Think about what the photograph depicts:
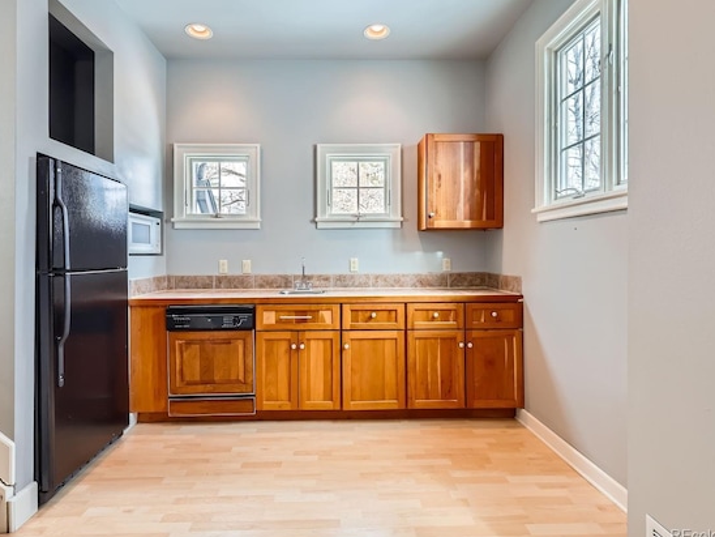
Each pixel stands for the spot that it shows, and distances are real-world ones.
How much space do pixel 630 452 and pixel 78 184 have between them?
2628 mm

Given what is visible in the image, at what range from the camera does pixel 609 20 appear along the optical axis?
7.12ft

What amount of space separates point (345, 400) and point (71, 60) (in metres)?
2.95

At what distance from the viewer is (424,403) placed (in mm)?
3110

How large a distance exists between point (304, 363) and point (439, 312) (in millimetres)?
1043

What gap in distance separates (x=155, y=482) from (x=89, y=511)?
328 mm

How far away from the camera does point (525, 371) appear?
10.2 ft

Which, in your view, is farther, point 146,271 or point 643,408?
point 146,271

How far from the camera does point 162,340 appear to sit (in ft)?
9.64

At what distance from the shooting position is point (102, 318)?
244 centimetres

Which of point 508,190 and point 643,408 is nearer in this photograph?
point 643,408

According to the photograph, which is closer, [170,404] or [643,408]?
[643,408]

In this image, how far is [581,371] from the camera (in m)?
2.42

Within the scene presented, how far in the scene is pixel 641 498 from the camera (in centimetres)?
133

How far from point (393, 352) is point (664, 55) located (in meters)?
2.30

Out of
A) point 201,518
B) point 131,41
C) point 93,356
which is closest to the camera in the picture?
point 201,518

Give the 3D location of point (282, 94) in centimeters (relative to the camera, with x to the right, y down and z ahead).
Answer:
(-65, -149, 361)

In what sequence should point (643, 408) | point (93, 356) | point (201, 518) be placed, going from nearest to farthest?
1. point (643, 408)
2. point (201, 518)
3. point (93, 356)

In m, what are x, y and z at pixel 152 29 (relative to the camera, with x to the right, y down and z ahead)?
(-1.52, -1.76, 3.06)

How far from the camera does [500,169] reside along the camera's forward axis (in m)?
3.40

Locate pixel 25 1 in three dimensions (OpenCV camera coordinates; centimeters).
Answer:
(-150, -120, 185)

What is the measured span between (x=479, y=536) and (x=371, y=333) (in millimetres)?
1482

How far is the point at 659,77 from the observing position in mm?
1256
